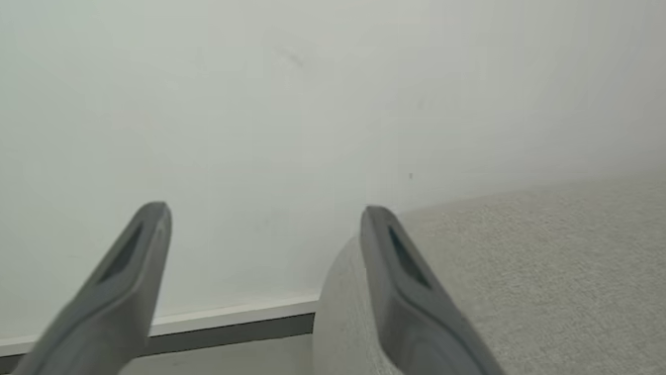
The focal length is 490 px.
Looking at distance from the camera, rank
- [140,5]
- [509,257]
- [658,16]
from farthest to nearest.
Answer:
[658,16] → [140,5] → [509,257]

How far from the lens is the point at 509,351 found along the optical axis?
11.29 inches

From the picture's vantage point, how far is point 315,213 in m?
0.69

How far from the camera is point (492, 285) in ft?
1.09

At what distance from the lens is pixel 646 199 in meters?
0.39

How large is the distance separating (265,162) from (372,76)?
0.18 metres

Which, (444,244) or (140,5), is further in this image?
(140,5)

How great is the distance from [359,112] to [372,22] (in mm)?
111

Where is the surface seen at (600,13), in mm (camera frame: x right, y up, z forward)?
(321, 211, 624)

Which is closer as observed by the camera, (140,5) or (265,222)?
(140,5)

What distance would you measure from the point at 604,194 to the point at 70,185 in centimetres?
60.1

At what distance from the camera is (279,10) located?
0.56 metres

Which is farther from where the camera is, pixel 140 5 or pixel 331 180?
pixel 331 180

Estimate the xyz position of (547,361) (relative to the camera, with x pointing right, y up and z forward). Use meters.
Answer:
(0.114, -0.093, 0.274)

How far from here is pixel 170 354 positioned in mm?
760

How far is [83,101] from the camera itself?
0.57 m

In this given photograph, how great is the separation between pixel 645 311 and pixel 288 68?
43.7 centimetres

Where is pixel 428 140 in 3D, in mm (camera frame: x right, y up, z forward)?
(125, 64, 668)

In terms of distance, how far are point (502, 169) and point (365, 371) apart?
45.8 centimetres

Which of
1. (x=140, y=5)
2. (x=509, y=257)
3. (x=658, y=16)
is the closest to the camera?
(x=509, y=257)

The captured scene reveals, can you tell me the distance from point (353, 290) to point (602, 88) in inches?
19.05

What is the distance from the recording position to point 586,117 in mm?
688

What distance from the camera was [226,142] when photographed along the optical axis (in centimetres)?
62.3
